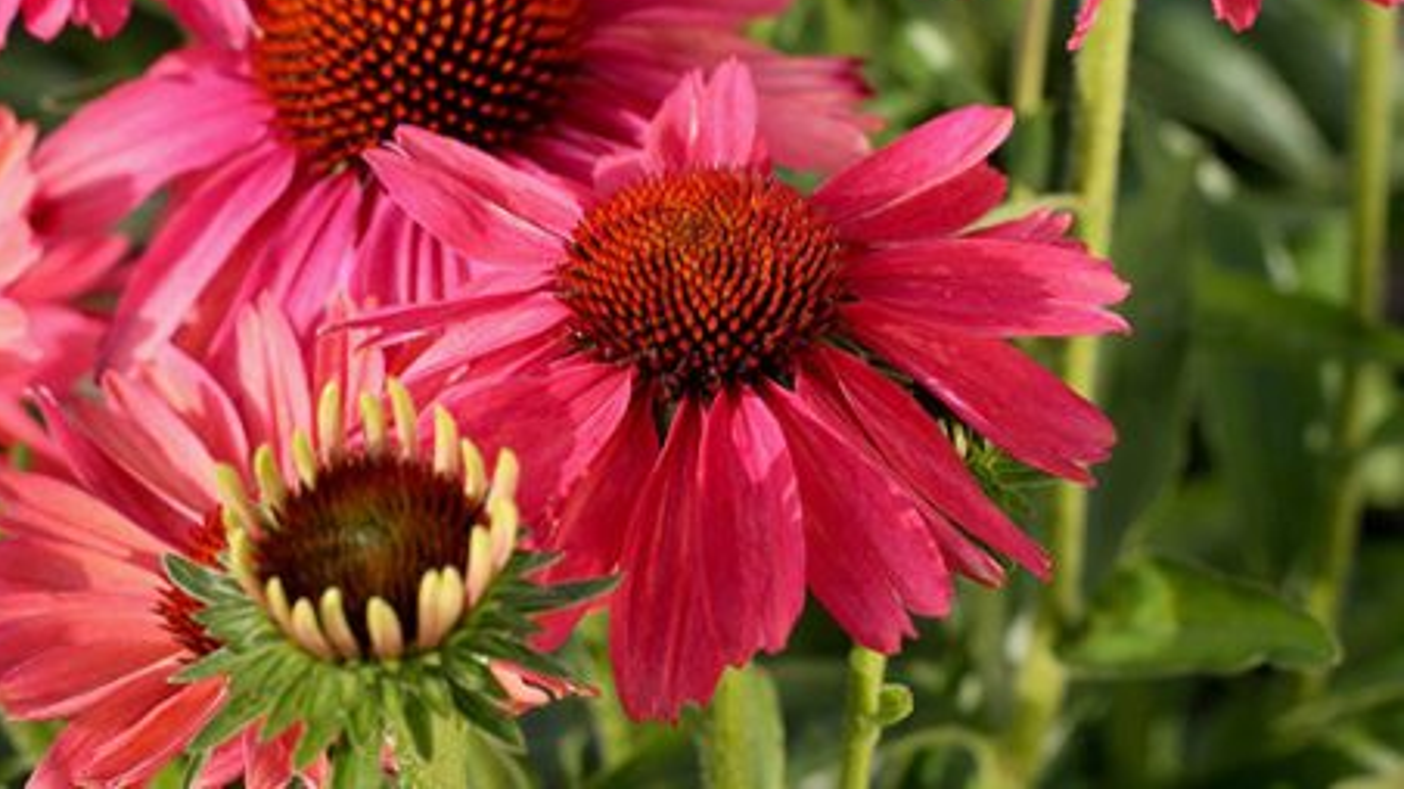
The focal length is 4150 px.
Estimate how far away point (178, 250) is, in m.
0.418
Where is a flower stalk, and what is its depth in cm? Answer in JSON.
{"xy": [1076, 361], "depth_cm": 43.3}
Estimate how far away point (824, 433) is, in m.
0.363
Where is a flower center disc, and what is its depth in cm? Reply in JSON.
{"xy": [417, 26], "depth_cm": 41.9}
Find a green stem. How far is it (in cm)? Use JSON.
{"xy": [1362, 305], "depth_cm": 52.5}
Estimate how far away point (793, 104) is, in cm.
43.2
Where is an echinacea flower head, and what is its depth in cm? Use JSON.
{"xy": [423, 66], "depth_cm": 42.1}
